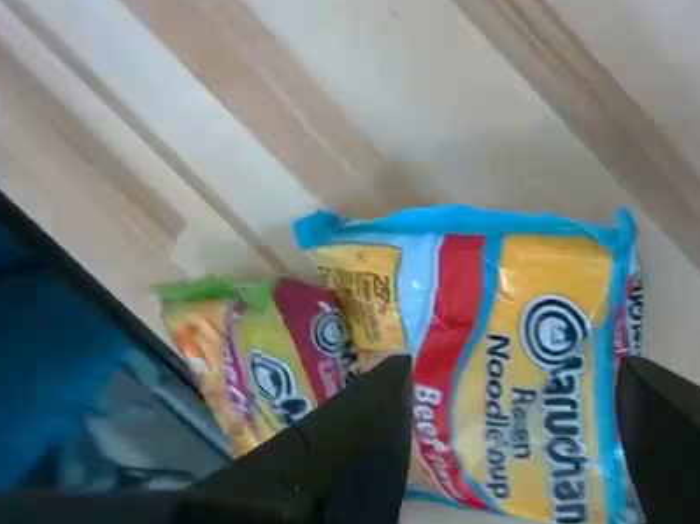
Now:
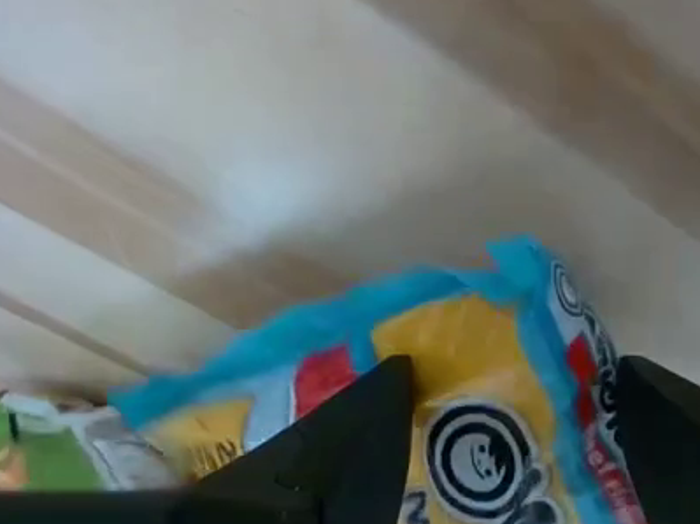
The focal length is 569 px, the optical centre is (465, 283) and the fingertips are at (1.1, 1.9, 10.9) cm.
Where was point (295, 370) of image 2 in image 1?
[439, 242]
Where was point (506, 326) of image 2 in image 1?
[603, 262]
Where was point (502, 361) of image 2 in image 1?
[591, 281]
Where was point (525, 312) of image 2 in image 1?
[618, 257]
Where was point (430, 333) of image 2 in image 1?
[549, 251]
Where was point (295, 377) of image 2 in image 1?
[439, 248]
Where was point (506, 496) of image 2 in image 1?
[564, 354]
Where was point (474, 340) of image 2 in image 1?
[578, 264]
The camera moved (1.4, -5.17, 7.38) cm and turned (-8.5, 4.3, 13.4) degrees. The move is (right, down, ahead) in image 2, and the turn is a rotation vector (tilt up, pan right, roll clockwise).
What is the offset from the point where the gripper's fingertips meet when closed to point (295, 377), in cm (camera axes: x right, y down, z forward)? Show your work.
Same point in image 1: (439, 248)
Lens distortion: small
Corrected for the turn = (439, 248) rotated by (8.5, -4.3, -13.4) degrees = (378, 174)
Parallax in y = 174 - 377 = -203 px
Pixels from centre = 174 - 283 = -109 px
Depth = (focal length * move down - pixels from centre * move ahead) / parallax = (569 * (-5.17) - (-109) * 7.38) / (-203) = (-2941.73 - (-804.42)) / (-203) = -2137.31 / (-203) = 10.5 cm
Right of the camera = (x - centre x) * depth / focal length = (295 - 465) * 10.5 / 569 = -3.1 cm
Down from the camera = (y - centre y) * depth / focal length = (377 - 283) * 10.5 / 569 = 1.7 cm
From the fingertips = (right, down, depth) - fingertips = (-3.1, 1.7, 10.5) - (1.1, 1.9, 10.9) = (-4.2, -0.2, -0.4) cm
Between the fingers? maybe
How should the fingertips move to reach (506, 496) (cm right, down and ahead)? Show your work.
Same point in image 1: (564, 354)
Lens distortion: small
Corrected for the turn = (564, 354) rotated by (8.5, -4.3, -13.4) degrees = (524, 250)
Parallax in y = 250 - 496 = -246 px
Pixels from centre = 250 - 283 = -33 px
Depth = (focal length * move down - pixels from centre * move ahead) / parallax = (569 * (-5.17) - (-33) * 7.38) / (-246) = (-2941.73 - (-243.54)) / (-246) = -2698.19 / (-246) = 11.0 cm
Right of the camera = (x - centre x) * depth / focal length = (506 - 465) * 11.0 / 569 = 0.8 cm
Down from the camera = (y - centre y) * depth / focal length = (496 - 283) * 11.0 / 569 = 4.1 cm
From the fingertips = (right, down, depth) - fingertips = (0.8, 4.1, 11.0) - (1.1, 1.9, 10.9) = (-0.3, 2.2, 0.1) cm
Between the fingers? no
